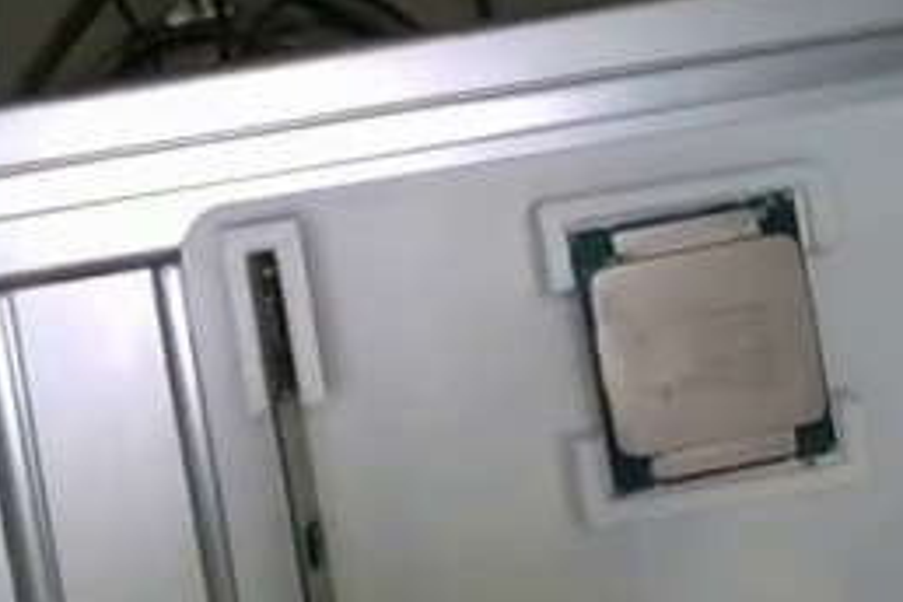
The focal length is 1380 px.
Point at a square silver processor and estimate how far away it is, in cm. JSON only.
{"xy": [705, 327], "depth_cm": 26.3}
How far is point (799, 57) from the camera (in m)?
0.285
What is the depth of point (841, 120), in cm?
27.6
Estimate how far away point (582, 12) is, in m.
0.284
